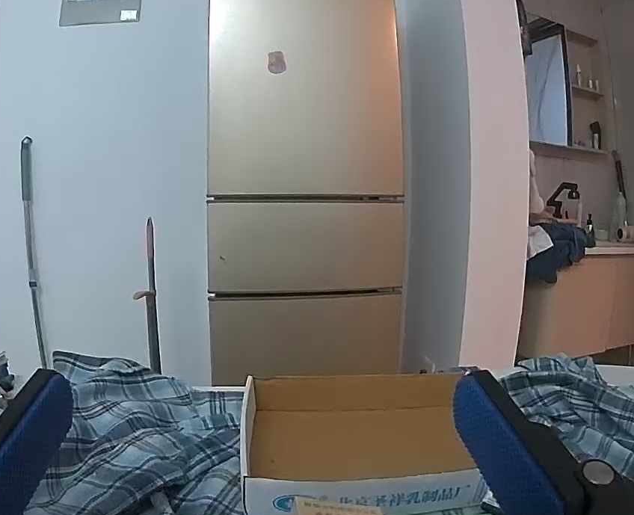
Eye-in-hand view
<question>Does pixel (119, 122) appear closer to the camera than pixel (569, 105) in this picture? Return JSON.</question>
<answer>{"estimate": true}</answer>
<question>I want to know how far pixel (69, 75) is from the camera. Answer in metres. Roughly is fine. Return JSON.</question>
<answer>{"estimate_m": 1.5}</answer>
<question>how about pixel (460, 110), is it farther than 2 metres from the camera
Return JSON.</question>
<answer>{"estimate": false}</answer>
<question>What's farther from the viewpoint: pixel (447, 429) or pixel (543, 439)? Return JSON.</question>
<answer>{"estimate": "pixel (447, 429)"}</answer>
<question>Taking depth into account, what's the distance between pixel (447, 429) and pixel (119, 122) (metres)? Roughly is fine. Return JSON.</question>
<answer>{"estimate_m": 1.5}</answer>
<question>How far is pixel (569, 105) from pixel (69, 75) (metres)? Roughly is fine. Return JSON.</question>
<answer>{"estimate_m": 2.2}</answer>
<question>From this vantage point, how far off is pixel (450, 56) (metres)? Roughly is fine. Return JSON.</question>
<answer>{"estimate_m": 1.4}</answer>
